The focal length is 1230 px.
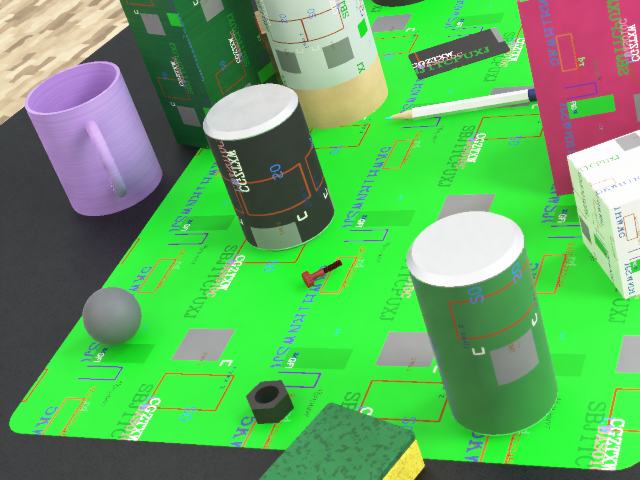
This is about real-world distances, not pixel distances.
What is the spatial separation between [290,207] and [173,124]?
0.24m

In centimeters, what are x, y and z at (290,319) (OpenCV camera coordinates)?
(-2.1, 5.6, 86.9)

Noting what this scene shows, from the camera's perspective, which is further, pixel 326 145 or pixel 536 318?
pixel 326 145

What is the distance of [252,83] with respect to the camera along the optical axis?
109.3 centimetres

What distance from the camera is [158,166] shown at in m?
1.09

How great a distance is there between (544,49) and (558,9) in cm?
3.1

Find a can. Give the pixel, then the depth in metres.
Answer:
(269, 166), 0.894 metres

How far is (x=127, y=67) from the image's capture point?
4.278 feet

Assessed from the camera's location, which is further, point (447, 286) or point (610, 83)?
point (610, 83)

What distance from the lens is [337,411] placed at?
2.408 ft

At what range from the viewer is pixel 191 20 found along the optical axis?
3.360 ft

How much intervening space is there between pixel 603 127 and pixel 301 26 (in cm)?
28.4

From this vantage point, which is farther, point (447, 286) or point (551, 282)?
point (551, 282)

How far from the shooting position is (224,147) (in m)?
0.89

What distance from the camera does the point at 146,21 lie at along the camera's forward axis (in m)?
1.04

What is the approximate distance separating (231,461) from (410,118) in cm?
38.8

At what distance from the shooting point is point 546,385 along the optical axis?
2.334 feet

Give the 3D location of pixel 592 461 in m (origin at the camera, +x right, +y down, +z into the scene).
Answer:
(0.153, 0.124, 0.687)

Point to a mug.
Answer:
[94, 138]
